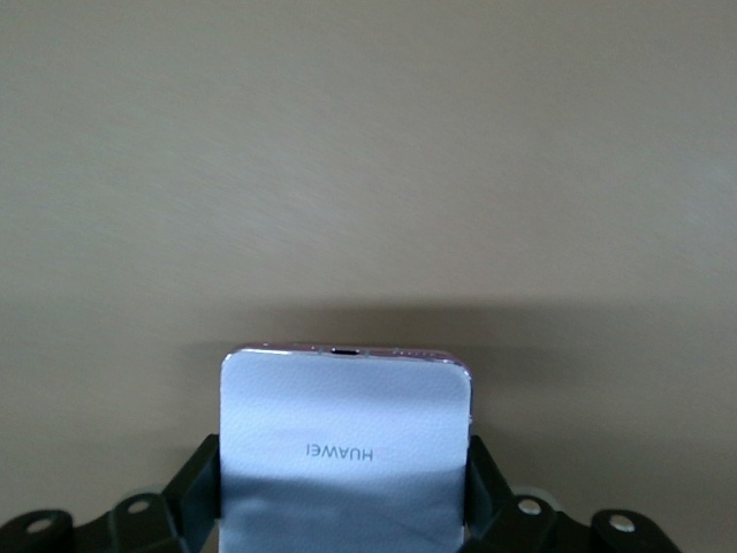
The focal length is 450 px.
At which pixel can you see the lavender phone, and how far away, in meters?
(346, 415), 0.127 meters

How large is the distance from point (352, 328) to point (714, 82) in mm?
160

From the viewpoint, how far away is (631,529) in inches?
3.79

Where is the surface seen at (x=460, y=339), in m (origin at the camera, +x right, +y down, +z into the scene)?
(0.033, 0.022, 0.167)

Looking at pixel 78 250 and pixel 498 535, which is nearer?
pixel 498 535

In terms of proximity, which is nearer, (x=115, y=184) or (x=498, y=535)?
(x=498, y=535)

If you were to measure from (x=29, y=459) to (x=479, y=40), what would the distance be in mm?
229

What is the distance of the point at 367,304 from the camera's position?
166 mm

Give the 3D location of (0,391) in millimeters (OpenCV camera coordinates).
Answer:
(-140, 41, 167)

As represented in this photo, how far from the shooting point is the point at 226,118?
16.1cm

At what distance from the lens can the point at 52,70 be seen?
6.28 inches

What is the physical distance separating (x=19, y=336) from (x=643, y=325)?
9.23 inches

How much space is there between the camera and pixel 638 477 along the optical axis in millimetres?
171

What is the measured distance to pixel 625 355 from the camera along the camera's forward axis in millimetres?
168

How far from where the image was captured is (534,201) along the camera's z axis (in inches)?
6.45

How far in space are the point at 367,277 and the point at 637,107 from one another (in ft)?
0.383

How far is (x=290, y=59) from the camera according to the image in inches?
6.29
